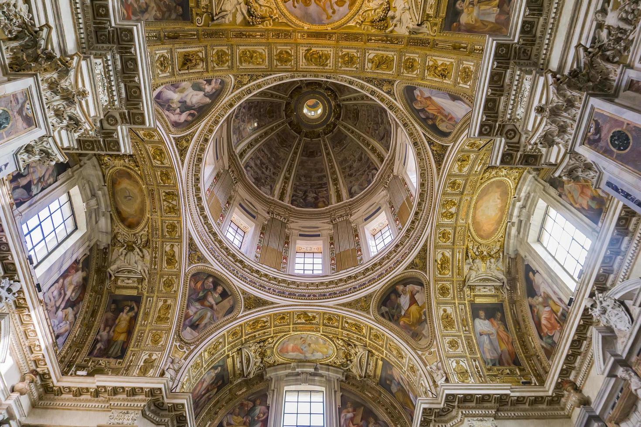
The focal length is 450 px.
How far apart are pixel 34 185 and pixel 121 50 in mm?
5069

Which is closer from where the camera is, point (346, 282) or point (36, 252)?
point (36, 252)

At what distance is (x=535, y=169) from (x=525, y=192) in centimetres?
99

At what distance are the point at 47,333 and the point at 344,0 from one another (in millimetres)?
12552

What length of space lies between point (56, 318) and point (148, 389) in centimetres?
387

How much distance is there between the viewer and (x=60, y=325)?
14.4 m

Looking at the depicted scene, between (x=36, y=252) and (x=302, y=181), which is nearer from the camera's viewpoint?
(x=36, y=252)

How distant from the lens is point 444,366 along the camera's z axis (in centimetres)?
1467

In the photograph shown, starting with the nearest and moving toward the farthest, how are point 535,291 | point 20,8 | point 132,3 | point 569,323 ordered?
point 20,8 < point 132,3 < point 569,323 < point 535,291

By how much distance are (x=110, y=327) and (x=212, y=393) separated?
4.54 meters

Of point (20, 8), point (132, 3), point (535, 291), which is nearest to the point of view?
point (20, 8)

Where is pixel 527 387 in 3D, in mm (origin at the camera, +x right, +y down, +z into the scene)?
(6262, 5248, 13547)

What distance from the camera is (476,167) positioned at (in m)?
15.3

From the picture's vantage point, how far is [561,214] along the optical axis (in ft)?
44.7

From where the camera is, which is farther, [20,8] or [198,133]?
[198,133]

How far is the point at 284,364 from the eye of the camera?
18.4 m

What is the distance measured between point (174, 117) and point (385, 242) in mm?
9972

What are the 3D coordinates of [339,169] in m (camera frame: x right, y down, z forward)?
(1.08, -2.44, 25.02)

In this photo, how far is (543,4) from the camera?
957cm

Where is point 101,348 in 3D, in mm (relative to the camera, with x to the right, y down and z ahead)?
(-7285, 4501, 14914)

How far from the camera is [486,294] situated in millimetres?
16203

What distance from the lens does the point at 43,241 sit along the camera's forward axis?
13.3m

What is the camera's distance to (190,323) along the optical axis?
15977 millimetres
